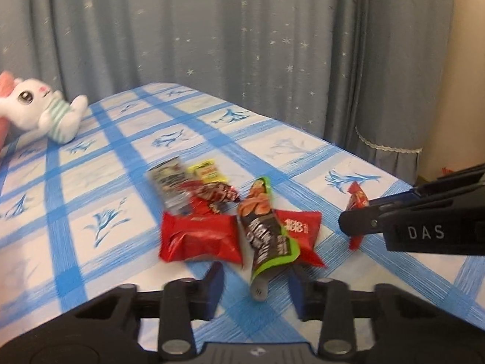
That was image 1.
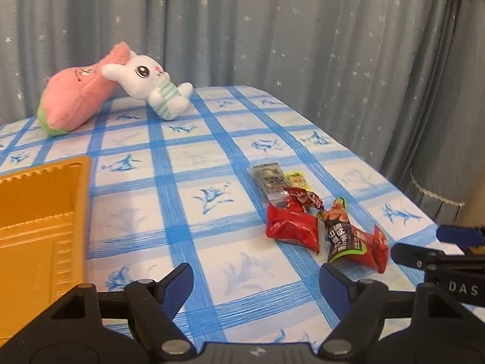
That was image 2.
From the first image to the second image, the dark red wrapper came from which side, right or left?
Left
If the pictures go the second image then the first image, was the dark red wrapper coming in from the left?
No
